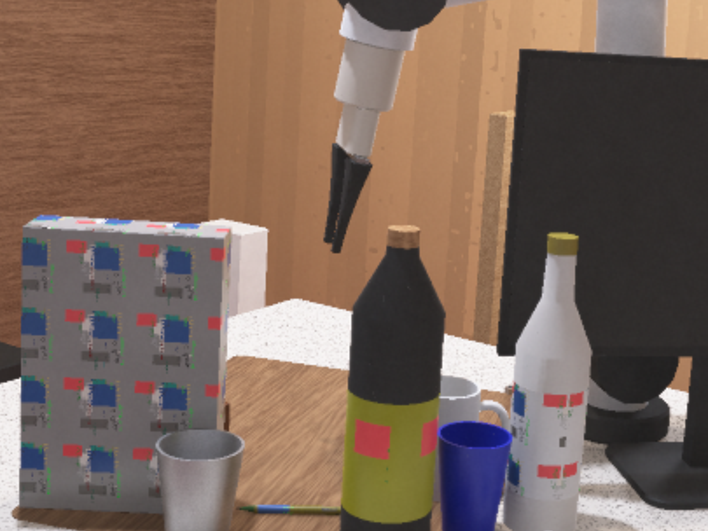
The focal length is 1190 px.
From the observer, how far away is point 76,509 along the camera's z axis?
1221mm

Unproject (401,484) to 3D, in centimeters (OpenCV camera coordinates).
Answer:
(4.4, 20.2, 112.0)

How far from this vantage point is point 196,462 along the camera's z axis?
1.109 metres

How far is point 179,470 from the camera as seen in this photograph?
1115 mm

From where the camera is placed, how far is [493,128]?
261.2 cm

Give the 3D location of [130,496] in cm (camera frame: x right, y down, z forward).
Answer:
(-22.0, 22.8, 121.6)

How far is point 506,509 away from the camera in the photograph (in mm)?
1226

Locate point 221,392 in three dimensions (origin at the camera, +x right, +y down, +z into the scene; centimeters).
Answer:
(-13.2, 12.6, 121.3)

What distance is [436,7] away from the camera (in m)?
1.256

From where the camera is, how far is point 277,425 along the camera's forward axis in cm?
146.8

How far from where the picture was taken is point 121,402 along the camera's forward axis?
119.4cm

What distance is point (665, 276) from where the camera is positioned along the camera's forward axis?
1.299 metres
